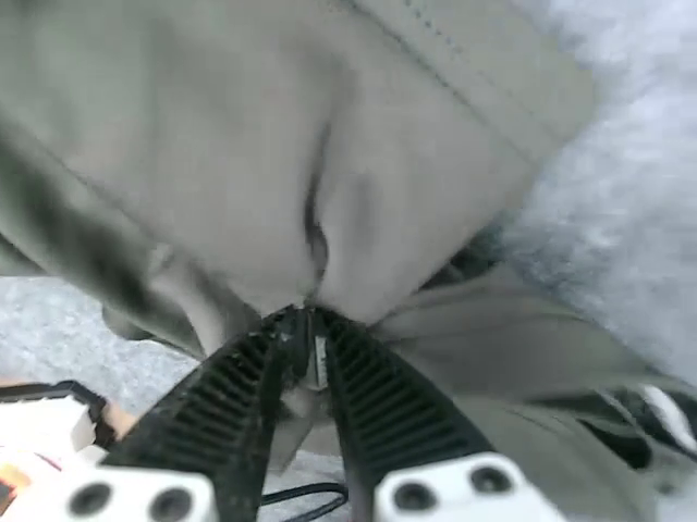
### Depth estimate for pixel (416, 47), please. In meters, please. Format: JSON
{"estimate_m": 0.101}

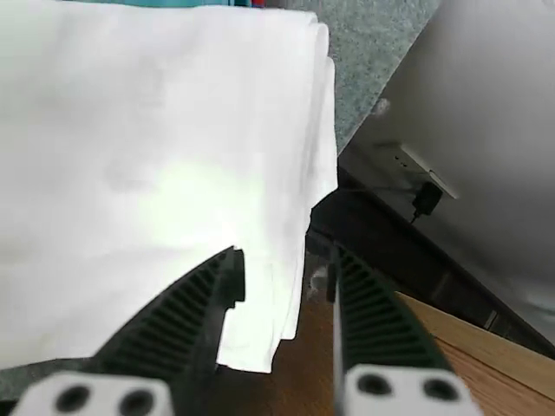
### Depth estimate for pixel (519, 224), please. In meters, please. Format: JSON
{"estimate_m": 0.623}

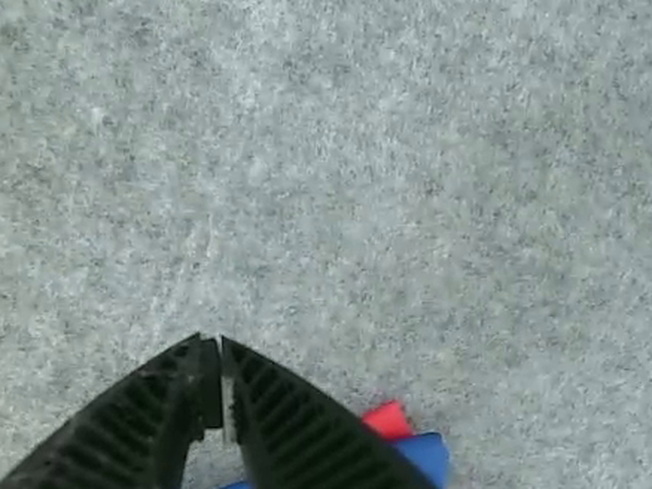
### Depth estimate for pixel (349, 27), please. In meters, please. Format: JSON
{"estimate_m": 0.249}

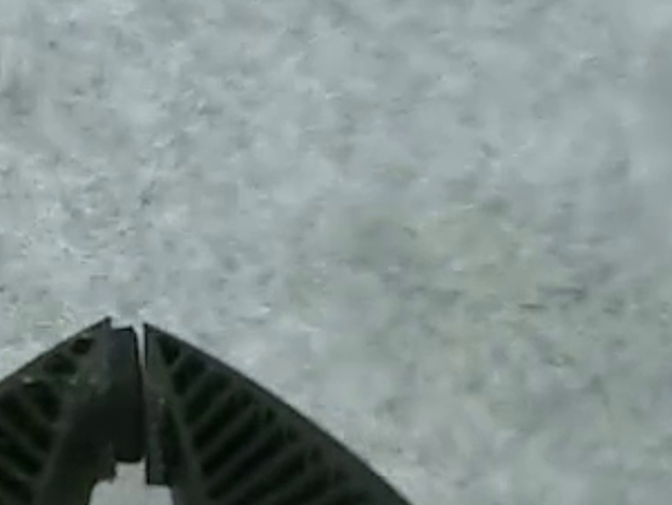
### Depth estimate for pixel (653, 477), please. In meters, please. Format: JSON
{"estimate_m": 0.230}

